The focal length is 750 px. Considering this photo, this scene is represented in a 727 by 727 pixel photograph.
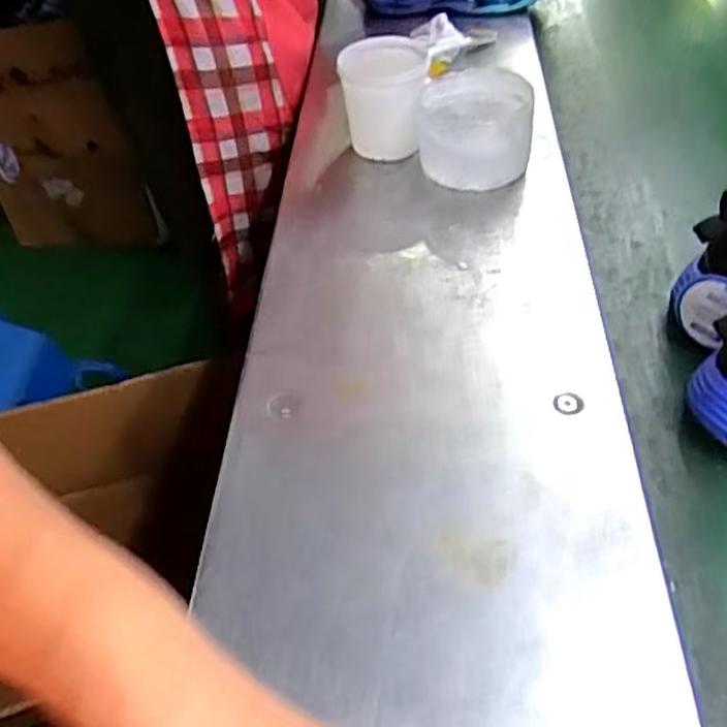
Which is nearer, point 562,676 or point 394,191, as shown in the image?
point 562,676

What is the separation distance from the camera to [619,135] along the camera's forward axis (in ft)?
2.289

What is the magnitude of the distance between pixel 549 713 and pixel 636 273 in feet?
1.115

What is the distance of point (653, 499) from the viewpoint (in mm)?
422

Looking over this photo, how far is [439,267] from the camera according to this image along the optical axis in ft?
1.807

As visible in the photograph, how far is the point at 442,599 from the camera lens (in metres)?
0.371

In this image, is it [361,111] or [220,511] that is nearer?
[220,511]

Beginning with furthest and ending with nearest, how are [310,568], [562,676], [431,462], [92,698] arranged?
[431,462] > [310,568] > [562,676] > [92,698]

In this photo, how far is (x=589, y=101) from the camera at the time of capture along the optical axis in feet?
2.490

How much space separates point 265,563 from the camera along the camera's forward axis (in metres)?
0.393

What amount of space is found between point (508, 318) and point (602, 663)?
0.748ft

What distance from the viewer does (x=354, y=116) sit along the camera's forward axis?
62.6cm

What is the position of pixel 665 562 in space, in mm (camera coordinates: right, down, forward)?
(160, 105, 395)

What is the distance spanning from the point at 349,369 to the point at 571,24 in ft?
1.993

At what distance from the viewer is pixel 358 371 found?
486 millimetres

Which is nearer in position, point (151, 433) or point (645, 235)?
point (645, 235)

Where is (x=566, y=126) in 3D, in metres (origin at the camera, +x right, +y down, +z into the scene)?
(0.191, -0.223, 0.701)

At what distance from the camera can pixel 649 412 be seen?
0.471 m

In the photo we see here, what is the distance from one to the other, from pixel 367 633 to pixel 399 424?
0.129 meters

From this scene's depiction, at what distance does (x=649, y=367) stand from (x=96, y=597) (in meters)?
0.400

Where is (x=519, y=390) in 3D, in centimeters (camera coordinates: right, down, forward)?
(9.6, 1.7, 45.6)

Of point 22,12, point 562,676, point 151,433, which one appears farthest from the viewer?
point 22,12

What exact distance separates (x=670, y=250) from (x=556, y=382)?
0.185 metres
